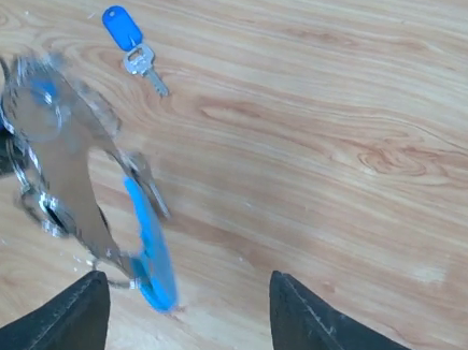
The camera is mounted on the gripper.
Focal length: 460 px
Say the gripper slides left. Does it end up farther from the key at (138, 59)?
A) Yes
B) No
B
the move from the blue segment at (118, 24) to the key at (138, 59) in camera left/right, up/down, forward/back?
A) 18 mm right, 34 mm down, 10 mm back
B) 18 mm right, 34 mm up, 10 mm back
A
